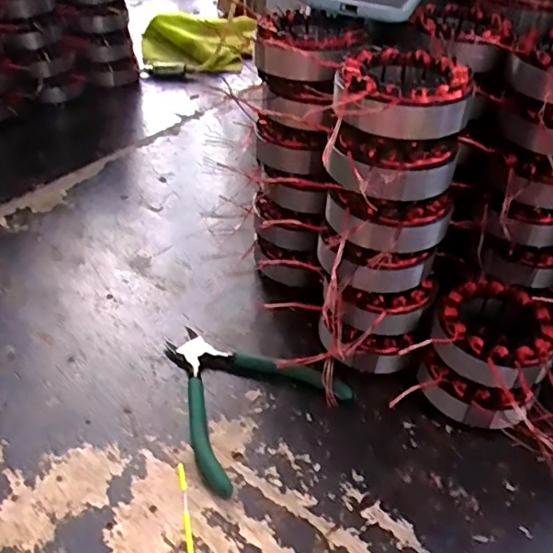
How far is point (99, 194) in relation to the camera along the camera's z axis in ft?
2.10

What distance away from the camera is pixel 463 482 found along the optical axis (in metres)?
0.40

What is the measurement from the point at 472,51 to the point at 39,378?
413mm

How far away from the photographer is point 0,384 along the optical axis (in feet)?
1.44

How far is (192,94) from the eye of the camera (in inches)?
32.88

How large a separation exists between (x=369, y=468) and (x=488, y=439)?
95 mm

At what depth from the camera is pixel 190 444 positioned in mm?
414

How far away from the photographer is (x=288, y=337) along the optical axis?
0.50 meters

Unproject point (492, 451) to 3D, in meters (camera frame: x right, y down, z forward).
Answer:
(0.157, 0.127, 0.422)

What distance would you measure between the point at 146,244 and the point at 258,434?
9.75 inches

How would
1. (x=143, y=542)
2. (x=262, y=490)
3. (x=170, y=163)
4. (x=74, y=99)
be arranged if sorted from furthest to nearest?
(x=74, y=99), (x=170, y=163), (x=262, y=490), (x=143, y=542)

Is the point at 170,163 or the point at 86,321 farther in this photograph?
the point at 170,163

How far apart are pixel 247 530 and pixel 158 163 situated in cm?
45.2

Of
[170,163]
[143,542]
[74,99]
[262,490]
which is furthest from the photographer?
[74,99]

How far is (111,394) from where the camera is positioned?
0.45 meters

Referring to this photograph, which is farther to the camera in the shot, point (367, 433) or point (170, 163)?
point (170, 163)

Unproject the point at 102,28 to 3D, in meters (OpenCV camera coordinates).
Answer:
(-0.237, -0.339, 0.793)

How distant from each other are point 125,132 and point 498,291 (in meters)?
0.54

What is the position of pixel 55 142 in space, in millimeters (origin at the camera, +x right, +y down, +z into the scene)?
(-289, -175, 762)

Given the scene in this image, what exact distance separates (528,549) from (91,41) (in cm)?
76.9

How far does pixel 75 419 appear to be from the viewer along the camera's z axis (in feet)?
1.38

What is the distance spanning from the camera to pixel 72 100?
79.9cm

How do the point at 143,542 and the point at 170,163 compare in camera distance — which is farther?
the point at 170,163
